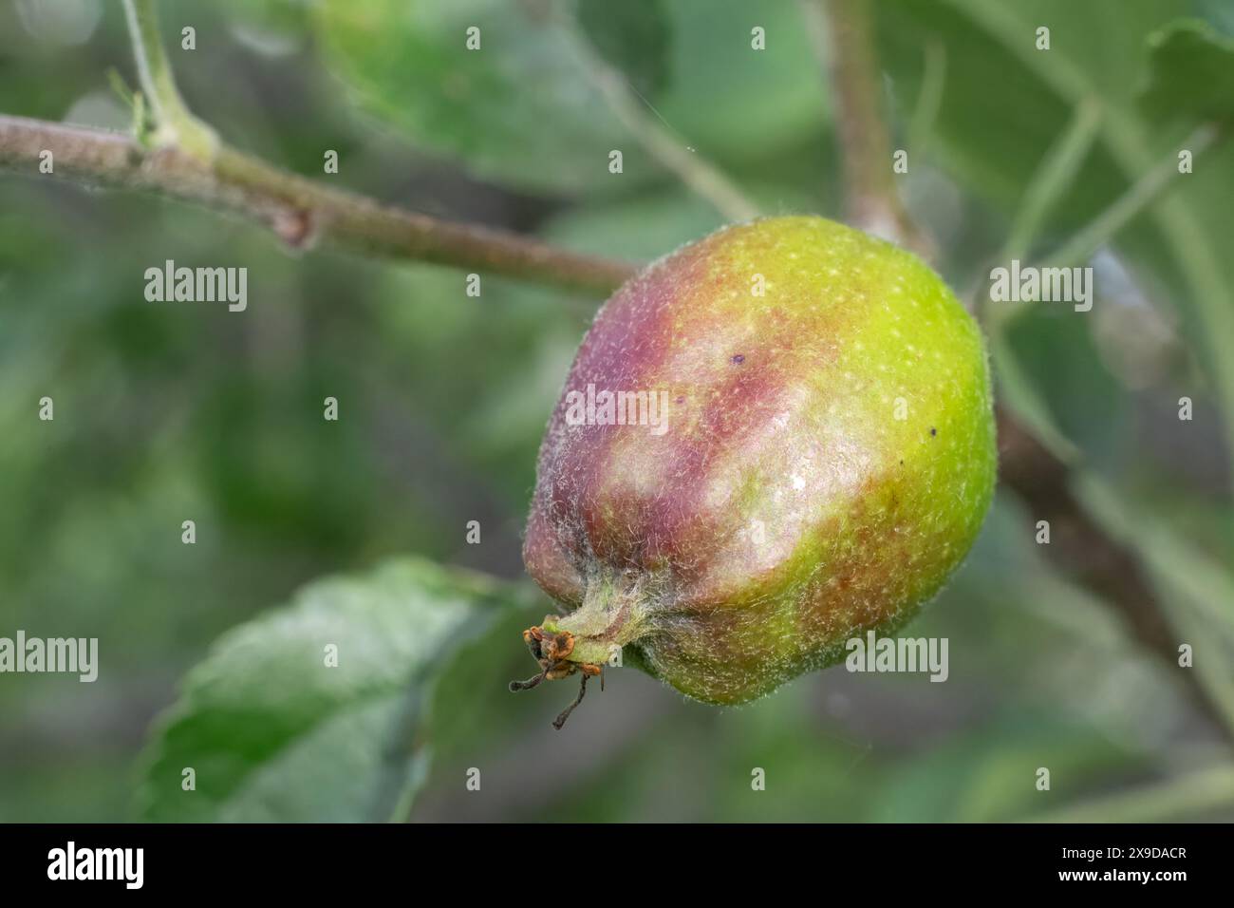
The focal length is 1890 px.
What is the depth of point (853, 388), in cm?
11.1
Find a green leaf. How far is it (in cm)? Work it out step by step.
Position in the image: (319, 708)
Opposite edges: (144, 816), (500, 582)
Size in the image = sqrt((500 - 144)^2 + (816 - 582)^2) = 426 px
Real size ≈ 3.3 cm
Distance from the camera = focal length * real size / size in the image = 1890 * 3.3 / 426 = 14.6 cm
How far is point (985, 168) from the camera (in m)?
0.17
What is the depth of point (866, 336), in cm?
11.3
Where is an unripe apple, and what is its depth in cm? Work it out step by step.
Position in the image: (760, 459)
Opposite edges: (527, 685), (934, 274)
Size in the image = sqrt((934 - 527)^2 + (685 - 274)^2) = 578 px
Real size ≈ 3.4 cm
Distance from the camera = focal length * real size / size in the image = 1890 * 3.4 / 578 = 11.1 cm
